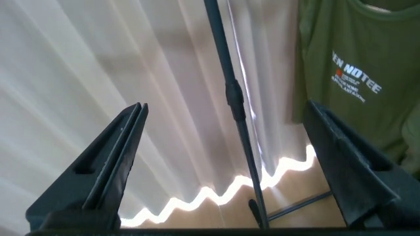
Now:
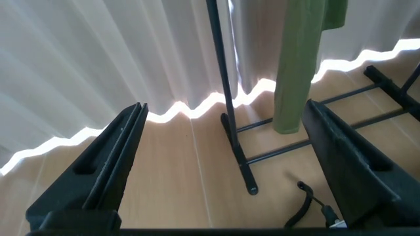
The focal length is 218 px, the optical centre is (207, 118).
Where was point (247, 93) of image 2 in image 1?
[271, 175]
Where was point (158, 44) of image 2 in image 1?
[187, 147]
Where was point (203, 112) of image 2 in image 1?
[230, 197]
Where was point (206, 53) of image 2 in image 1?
[230, 148]
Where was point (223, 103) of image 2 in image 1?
[249, 186]
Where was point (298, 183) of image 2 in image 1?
out of view
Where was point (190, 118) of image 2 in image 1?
[218, 205]
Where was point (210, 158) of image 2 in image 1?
out of view
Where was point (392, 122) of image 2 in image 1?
out of view
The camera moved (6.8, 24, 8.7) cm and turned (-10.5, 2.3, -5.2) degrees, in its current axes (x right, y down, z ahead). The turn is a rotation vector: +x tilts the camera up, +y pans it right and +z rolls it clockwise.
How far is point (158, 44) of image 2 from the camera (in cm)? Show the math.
Match in image 1: (187, 147)
Lens distortion: small
With the camera's turn undone = (187, 147) rotated by (10.5, -2.3, 5.2) degrees = (178, 105)
Parallax in y = 105 - 44 = 61 px
Pixels from centre = 105 - 118 = -13 px
Depth = (focal length * move down - pixels from centre * move ahead) / parallax = (218 * 24 - (-13) * 8.7) / 61 = (5232 - (-113.1)) / 61 = 5345.1 / 61 = 87.6 cm
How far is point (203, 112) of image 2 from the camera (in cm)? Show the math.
Match in image 1: (230, 197)
Lens distortion: small
With the camera's turn undone = (230, 197) rotated by (10.5, -2.3, 5.2) degrees = (215, 155)
Parallax in y = 155 - 112 = 43 px
Pixels from centre = 155 - 118 = 37 px
Depth = (focal length * move down - pixels from centre * move ahead) / parallax = (218 * 24 - 37 * 8.7) / 43 = (5232 - 321.9) / 43 = 4910.1 / 43 = 114.2 cm
